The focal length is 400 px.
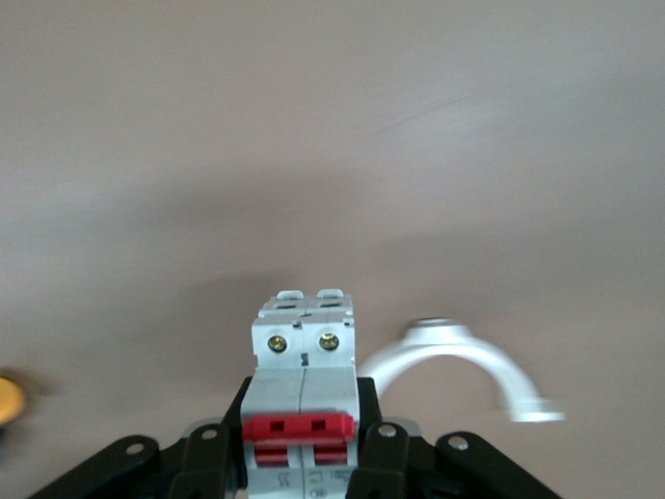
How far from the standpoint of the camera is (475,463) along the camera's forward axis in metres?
0.099

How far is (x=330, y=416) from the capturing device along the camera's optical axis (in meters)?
0.118

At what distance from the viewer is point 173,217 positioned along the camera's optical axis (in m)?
0.262

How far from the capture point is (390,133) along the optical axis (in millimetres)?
252

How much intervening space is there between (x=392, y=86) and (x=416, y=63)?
0.019 metres

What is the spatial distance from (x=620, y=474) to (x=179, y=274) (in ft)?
1.182

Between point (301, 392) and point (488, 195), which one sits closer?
point (301, 392)

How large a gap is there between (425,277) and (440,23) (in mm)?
157

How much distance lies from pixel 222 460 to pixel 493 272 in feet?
0.723

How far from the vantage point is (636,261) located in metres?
0.270

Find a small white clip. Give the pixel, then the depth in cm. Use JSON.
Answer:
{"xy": [459, 351], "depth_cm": 27.1}

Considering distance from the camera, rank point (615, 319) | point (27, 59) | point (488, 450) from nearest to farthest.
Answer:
point (488, 450)
point (27, 59)
point (615, 319)

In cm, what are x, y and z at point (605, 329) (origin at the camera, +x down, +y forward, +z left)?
(5.5, 28.0, -19.0)

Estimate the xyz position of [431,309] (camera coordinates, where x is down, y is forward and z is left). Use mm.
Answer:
(40, 276, -66)

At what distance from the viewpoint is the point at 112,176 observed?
0.842 ft

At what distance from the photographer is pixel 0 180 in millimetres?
257

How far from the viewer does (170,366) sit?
284 millimetres

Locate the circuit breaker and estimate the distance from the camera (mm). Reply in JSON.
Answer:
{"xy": [302, 364], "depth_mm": 141}

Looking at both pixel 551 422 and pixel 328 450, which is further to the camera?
pixel 551 422
